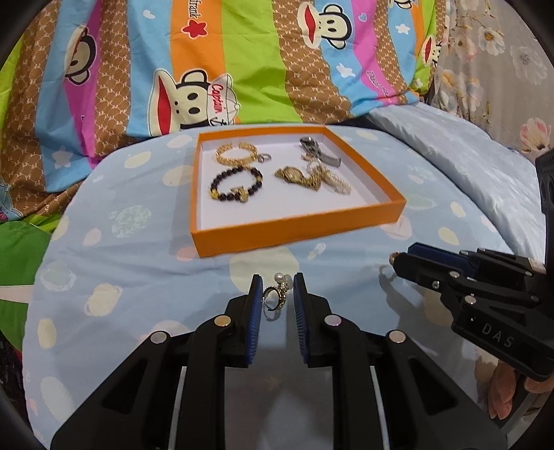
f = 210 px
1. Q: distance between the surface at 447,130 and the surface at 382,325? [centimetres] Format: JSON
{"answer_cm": 70.1}
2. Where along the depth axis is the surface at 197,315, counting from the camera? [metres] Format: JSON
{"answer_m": 0.134}
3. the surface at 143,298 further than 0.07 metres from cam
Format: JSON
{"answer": true}
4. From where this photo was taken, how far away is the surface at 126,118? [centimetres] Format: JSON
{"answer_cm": 35.1}
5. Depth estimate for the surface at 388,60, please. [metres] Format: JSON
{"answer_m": 0.534}
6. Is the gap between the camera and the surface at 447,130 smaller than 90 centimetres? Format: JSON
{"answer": true}
